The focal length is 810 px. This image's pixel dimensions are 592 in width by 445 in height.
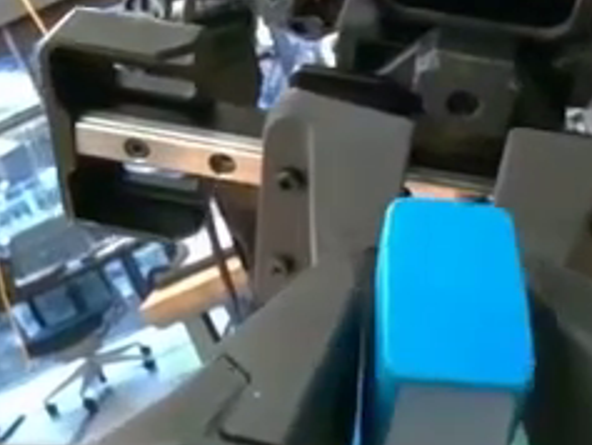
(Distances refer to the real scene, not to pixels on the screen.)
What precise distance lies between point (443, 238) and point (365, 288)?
0.012 meters

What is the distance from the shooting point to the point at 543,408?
0.293 ft

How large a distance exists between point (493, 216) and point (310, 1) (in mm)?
204

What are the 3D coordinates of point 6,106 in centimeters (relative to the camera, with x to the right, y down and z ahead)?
(-150.7, -61.7, 432.5)

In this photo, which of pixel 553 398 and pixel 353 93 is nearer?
pixel 553 398

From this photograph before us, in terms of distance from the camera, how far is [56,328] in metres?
4.217

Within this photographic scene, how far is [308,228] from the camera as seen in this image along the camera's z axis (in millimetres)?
170

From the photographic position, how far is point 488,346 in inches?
3.17

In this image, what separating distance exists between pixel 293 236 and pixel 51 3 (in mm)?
4461

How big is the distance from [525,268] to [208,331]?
1.970 m

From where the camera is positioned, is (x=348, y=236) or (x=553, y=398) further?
(x=348, y=236)

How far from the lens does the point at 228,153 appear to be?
0.181 meters

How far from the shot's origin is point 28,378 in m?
4.221

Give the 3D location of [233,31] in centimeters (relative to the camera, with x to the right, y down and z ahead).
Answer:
(-1.3, -4.2, 17.6)

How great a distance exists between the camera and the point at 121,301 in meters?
4.219

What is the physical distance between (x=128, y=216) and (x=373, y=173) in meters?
0.076

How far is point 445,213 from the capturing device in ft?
0.305

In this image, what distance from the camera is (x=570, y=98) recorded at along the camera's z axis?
17.4 centimetres

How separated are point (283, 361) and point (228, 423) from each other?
1.1 centimetres

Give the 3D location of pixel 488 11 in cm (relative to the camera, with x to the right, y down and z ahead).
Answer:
(4.2, -4.6, 17.0)
